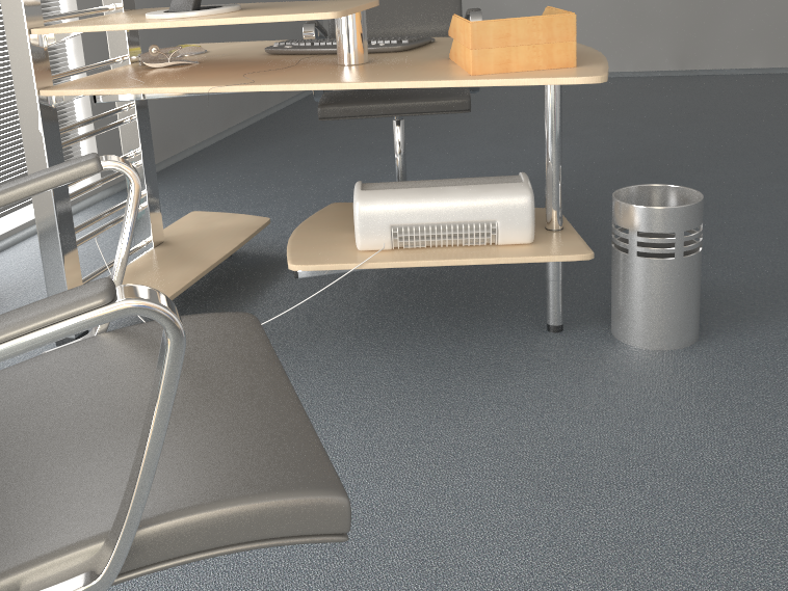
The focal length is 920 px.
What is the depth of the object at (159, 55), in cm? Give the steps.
Edges: (139, 62), (184, 62)
True size ≈ 13.2 cm
Size in pixels = 184 - 139 = 45 px
Depth = focal length × true size / size in pixels = 920 × 13.2 / 45 = 269.9 cm
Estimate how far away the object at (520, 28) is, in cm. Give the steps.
Edges: (448, 32), (576, 22)
True size ≈ 29.5 cm
Size in pixels = √((576 - 448)² + (32 - 22)²) = 128 px
Depth = focal length × true size / size in pixels = 920 × 29.5 / 128 = 212.0 cm
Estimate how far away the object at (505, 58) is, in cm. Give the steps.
Edges: (449, 58), (576, 58)
True size ≈ 29.5 cm
Size in pixels = 576 - 449 = 127 px
Depth = focal length × true size / size in pixels = 920 × 29.5 / 127 = 213.7 cm
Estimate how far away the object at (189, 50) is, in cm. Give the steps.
Edges: (172, 54), (207, 50)
True size ≈ 11.2 cm
Size in pixels = √((207 - 172)² + (54 - 50)²) = 35 px
Depth = focal length × true size / size in pixels = 920 × 11.2 / 35 = 294.4 cm
